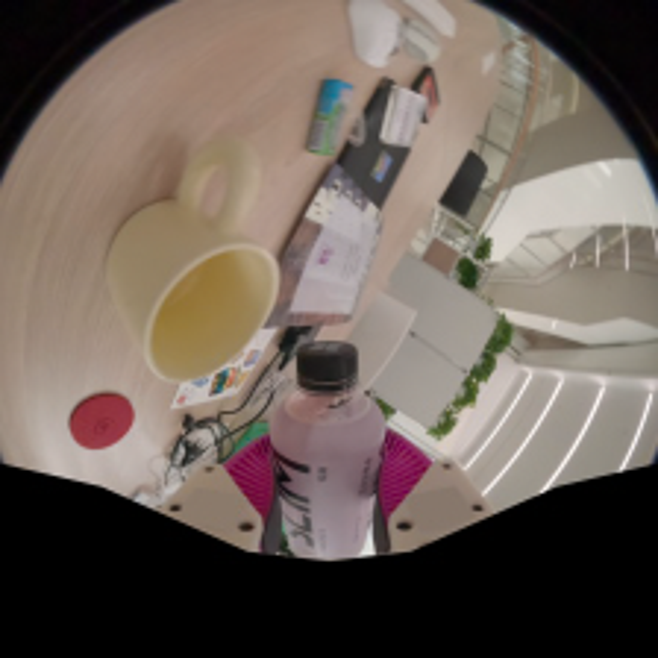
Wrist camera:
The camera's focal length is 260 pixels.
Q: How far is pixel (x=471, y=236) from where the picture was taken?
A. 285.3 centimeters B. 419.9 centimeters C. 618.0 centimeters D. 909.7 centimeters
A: A.
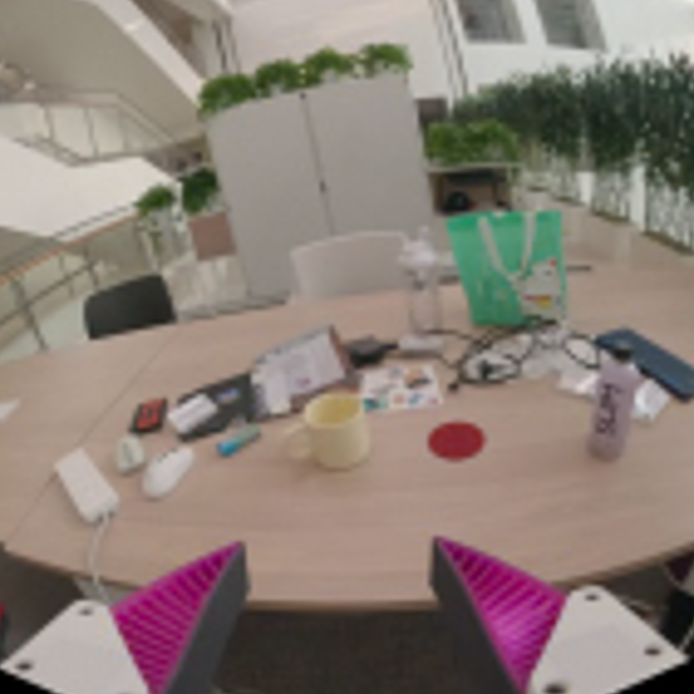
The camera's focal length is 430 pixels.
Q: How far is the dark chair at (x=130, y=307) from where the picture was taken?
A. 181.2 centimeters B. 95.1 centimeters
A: A.
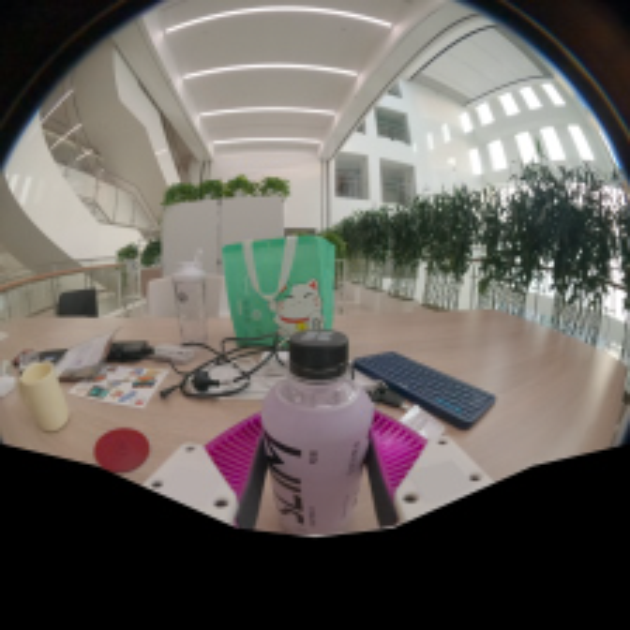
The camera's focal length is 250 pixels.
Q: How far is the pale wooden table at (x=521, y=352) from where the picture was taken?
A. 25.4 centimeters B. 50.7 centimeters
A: B.
